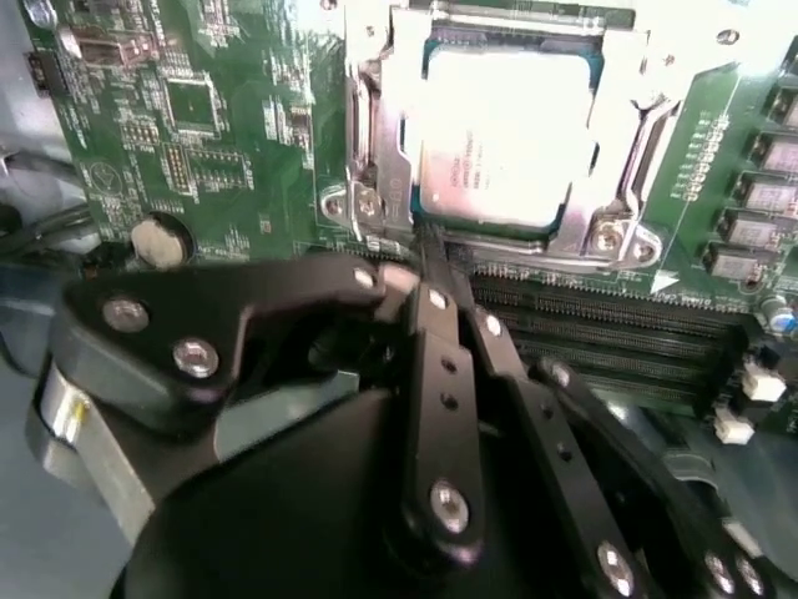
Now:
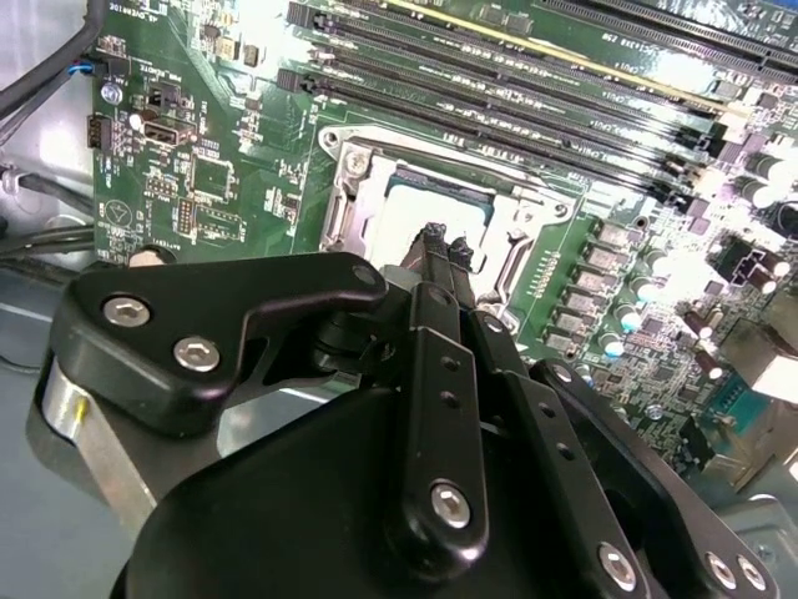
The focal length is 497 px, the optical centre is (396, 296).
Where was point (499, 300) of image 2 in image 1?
[626, 212]
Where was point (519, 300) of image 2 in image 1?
[659, 208]
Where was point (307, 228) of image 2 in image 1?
[328, 154]
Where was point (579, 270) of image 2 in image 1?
[766, 141]
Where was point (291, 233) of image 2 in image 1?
[309, 166]
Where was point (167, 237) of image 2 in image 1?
[166, 199]
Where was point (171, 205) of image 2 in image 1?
[157, 156]
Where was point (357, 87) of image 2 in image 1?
out of view
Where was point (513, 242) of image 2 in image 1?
[642, 114]
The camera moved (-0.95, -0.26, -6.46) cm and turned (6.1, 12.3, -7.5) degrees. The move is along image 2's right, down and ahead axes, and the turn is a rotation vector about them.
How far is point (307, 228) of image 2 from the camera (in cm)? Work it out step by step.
Same point in image 1: (328, 154)
Lens distortion: small
Corrected for the turn = (328, 154) rotated by (-6.1, -12.3, 7.5) degrees = (234, 189)
Parallax in x = 234 - 307 = -73 px
Pixels from centre = 234 - 396 = -162 px
Depth = (focal length * move right - pixels from centre * move ahead) / parallax = (497 * (-0.95) - (-162) * (-6.46)) / (-73) = (-472.15 - 1046.52) / (-73) = -1518.67 / (-73) = 20.8 cm
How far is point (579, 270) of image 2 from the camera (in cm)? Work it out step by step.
Same point in image 1: (766, 141)
Lens distortion: small
Corrected for the turn = (766, 141) rotated by (-6.1, -12.3, 7.5) degrees = (627, 248)
Parallax in x = 627 - 579 = 48 px
Pixels from centre = 627 - 396 = 231 px
Depth = (focal length * move right - pixels from centre * move ahead) / parallax = (497 * (-0.95) - 231 * (-6.46)) / 48 = (-472.15 - (-1492.26)) / 48 = 1020.11 / 48 = 21.3 cm
